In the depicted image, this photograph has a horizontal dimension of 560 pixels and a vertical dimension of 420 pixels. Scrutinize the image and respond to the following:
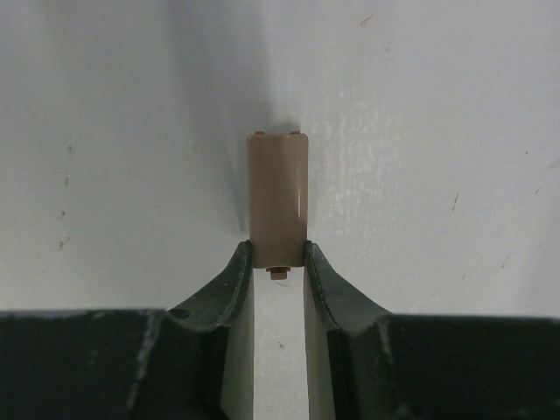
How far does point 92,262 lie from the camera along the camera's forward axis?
15.6cm

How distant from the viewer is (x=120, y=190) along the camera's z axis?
14.3cm

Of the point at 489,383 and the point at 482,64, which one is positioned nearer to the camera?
the point at 489,383

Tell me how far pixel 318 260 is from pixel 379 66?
0.254ft

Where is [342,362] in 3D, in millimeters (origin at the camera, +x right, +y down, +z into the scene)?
(9, 24, 55)

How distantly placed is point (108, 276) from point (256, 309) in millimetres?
73

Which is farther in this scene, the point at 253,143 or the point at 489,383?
the point at 253,143

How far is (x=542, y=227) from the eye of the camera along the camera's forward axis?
6.68 inches

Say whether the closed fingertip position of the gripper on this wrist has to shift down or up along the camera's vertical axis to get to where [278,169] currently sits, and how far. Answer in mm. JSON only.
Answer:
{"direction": "up", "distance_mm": 34}

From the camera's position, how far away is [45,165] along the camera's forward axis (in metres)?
0.135

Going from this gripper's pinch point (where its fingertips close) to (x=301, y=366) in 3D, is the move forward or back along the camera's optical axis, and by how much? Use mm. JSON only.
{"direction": "forward", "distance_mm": 47}

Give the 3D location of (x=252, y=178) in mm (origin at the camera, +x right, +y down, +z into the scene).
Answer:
(-12, -14, 136)

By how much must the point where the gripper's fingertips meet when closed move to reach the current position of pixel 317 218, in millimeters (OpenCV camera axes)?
(16, -14, 7)

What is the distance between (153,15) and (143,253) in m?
0.097

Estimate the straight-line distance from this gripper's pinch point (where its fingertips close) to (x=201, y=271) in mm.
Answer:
42

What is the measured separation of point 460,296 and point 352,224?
0.080m

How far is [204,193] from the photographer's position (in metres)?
0.146

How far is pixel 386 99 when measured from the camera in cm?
13.6

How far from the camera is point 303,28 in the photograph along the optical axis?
12.3 cm

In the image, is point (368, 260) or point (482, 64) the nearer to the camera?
point (482, 64)

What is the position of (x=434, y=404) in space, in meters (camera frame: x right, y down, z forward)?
(0.013, 0.017, 0.030)

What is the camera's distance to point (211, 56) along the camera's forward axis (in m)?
0.124

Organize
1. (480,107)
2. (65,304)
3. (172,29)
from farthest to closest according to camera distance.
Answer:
(65,304) → (480,107) → (172,29)

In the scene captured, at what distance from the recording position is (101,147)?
0.441 ft

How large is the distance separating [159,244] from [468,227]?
0.482 feet

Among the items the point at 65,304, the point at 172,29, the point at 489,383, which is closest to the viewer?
the point at 489,383

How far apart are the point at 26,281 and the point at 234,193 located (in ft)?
0.349
